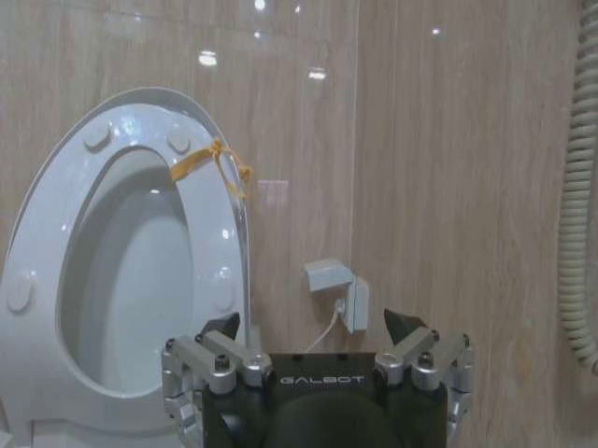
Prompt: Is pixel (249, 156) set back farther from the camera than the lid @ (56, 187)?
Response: yes

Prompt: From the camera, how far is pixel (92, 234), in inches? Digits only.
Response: 20.1

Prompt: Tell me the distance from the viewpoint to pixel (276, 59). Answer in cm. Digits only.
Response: 86.2

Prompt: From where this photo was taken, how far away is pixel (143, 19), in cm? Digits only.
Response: 80.1

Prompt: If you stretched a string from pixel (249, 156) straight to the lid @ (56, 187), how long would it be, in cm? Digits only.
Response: 45.7

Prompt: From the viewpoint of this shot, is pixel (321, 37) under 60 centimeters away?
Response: no

